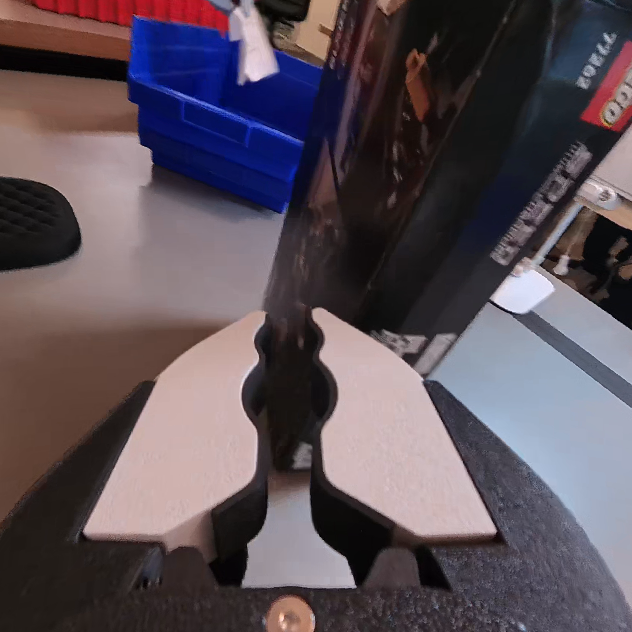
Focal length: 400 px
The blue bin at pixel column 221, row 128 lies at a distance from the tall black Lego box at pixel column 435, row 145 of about 379 mm.
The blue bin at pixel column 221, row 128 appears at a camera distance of 456 mm.
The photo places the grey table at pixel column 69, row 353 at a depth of 284 mm.
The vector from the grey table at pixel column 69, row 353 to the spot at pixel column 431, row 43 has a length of 288 mm.
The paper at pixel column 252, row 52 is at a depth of 450 mm.
